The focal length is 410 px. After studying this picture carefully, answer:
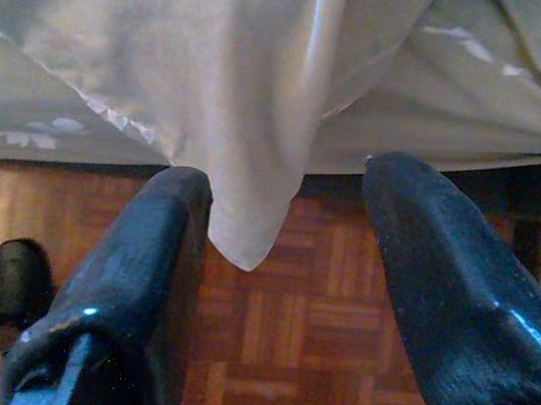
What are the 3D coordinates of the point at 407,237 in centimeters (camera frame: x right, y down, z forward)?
(2.5, 0.6, 7.5)

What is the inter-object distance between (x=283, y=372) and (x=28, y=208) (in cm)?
68.4

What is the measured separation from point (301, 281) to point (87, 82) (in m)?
0.818

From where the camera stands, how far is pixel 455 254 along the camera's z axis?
0.061 meters

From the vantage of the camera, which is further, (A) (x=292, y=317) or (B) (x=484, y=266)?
(A) (x=292, y=317)

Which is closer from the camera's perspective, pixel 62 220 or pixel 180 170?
pixel 180 170

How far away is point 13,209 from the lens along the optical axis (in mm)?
865

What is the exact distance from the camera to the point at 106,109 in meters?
0.231

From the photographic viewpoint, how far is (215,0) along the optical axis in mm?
145

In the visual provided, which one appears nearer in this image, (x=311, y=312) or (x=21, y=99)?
(x=21, y=99)

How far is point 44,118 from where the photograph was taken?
0.270m

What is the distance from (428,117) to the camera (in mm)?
238

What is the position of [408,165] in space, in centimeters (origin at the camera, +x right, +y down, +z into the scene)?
(2.9, -0.8, 8.6)

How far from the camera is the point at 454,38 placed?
0.649ft

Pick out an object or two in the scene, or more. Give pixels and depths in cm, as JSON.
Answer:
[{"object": "parquet wood floor", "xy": [306, 343], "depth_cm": 99.3}]

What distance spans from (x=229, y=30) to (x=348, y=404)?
3.489 ft

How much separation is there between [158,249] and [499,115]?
231 millimetres

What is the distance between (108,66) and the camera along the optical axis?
19.3cm
